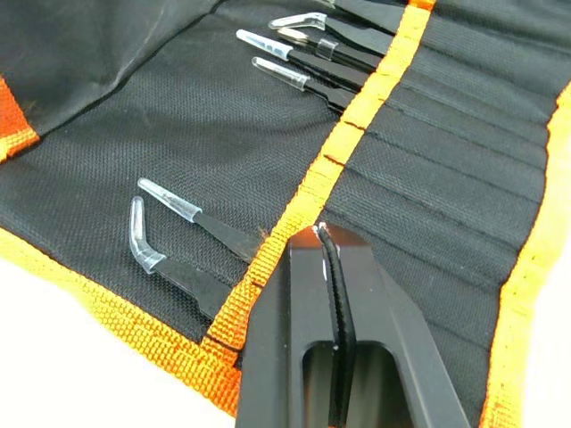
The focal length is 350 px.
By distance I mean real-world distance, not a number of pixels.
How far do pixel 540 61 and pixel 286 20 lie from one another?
10.5cm

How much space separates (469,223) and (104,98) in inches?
5.41

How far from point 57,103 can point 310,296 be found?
11.9cm

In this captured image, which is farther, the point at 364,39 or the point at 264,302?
the point at 364,39

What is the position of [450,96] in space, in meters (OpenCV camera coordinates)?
(0.065, -0.046, 0.137)

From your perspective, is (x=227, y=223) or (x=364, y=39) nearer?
(x=227, y=223)

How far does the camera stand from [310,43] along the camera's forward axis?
0.480 feet

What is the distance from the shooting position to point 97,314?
0.298ft

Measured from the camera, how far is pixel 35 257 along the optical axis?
0.322 feet

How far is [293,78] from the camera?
0.14m

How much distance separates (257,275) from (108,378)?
0.04 metres

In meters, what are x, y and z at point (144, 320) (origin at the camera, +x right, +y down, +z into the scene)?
(-0.037, 0.028, 0.092)

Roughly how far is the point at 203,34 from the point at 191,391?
134 millimetres

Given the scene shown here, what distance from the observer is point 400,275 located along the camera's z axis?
10.3cm

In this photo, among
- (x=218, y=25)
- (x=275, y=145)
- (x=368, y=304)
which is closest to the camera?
(x=368, y=304)

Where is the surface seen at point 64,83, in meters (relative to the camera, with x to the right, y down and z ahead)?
(-0.081, -0.047, 0.127)

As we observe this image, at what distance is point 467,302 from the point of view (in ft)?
0.33

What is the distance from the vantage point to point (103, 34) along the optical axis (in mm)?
125

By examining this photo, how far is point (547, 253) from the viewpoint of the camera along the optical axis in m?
0.11

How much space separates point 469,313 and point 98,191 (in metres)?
0.12

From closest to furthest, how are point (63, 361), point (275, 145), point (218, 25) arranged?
1. point (63, 361)
2. point (275, 145)
3. point (218, 25)

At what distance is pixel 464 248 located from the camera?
4.16 inches
